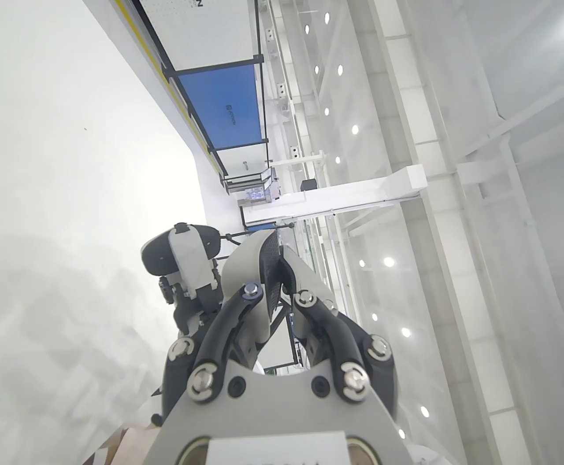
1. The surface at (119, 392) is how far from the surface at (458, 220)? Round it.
395 cm
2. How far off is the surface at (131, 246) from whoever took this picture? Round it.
30 cm
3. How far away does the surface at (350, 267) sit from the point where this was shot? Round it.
550 cm
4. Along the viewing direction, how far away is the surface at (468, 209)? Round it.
273 cm
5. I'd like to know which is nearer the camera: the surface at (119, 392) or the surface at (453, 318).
the surface at (119, 392)
